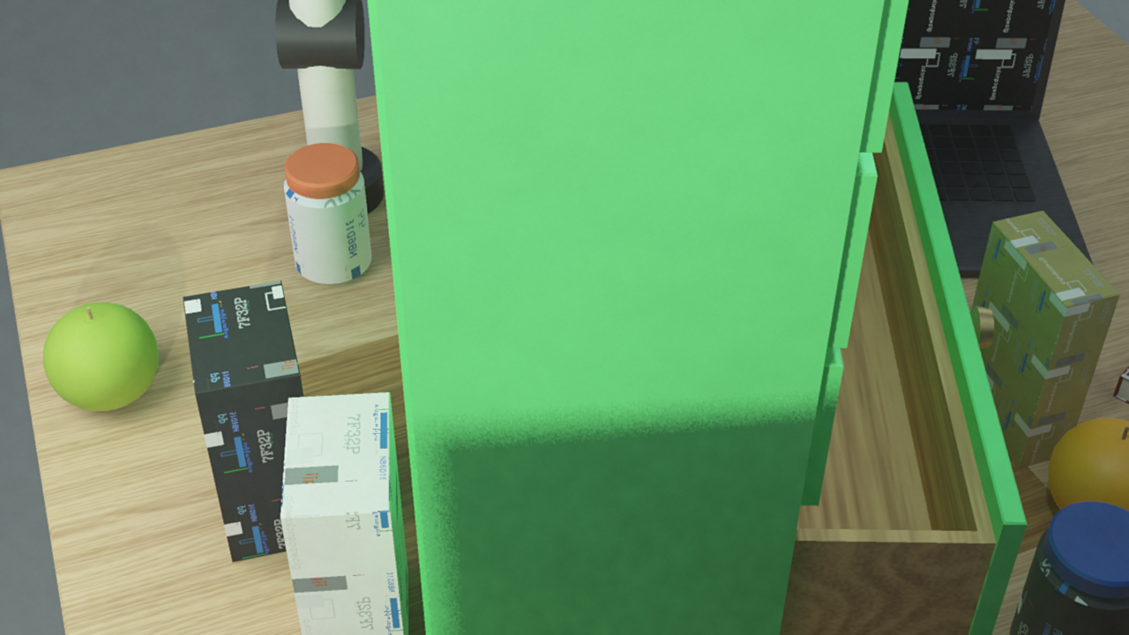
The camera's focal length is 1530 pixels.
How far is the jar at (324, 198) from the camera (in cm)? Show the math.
True size ≈ 11.4 cm
Edges: (319, 143), (334, 284)
Size in pixels = √((334 − 319)² + (284 − 143)²) = 142 px
Distance = focal length × true size ÷ size in pixels = 1530 × 11.4 ÷ 142 = 122.8 cm
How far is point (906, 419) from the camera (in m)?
0.967
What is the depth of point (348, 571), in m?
0.876
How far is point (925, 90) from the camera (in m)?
1.383
